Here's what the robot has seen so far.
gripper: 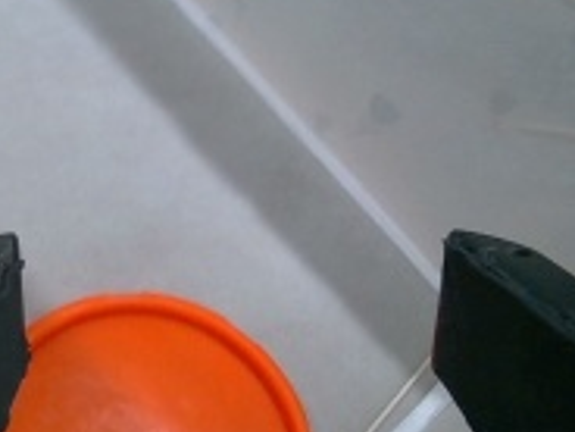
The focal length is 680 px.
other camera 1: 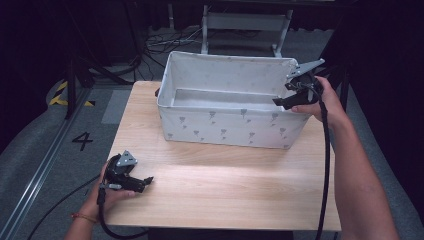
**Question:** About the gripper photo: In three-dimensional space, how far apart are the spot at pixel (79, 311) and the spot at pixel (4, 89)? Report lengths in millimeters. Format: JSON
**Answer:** {"estimate_mm": 133}

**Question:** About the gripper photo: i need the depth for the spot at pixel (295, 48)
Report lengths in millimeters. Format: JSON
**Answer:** {"estimate_mm": 371}

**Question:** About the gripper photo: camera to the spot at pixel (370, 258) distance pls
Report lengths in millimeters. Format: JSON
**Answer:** {"estimate_mm": 375}

